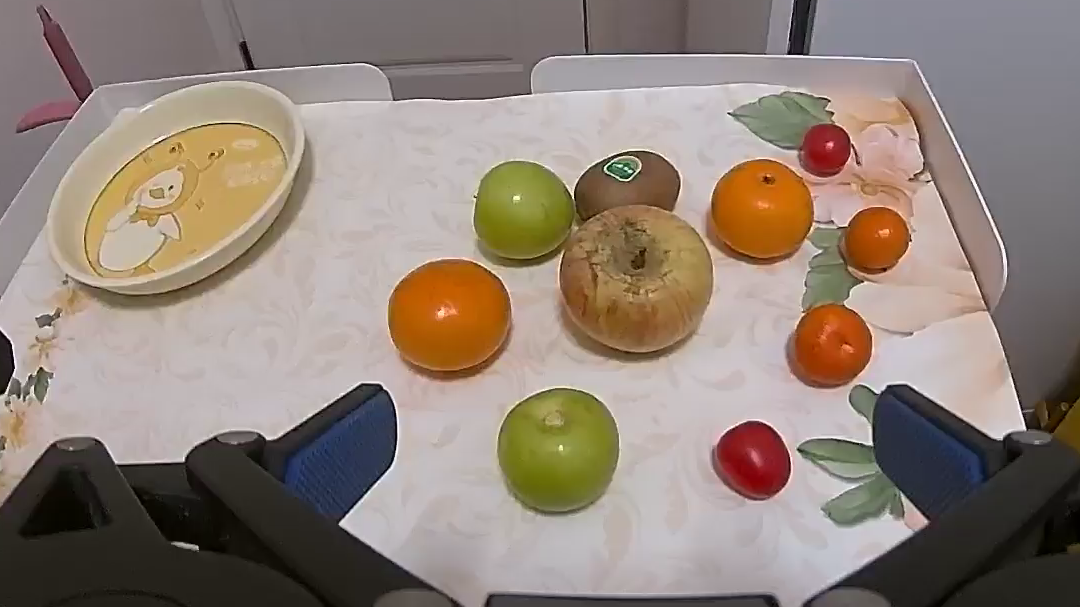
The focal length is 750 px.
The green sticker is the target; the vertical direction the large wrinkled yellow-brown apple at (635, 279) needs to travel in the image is up.
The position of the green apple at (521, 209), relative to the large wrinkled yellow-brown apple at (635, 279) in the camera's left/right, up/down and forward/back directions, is 6.0 cm to the left, 3.3 cm up and 5.4 cm forward.
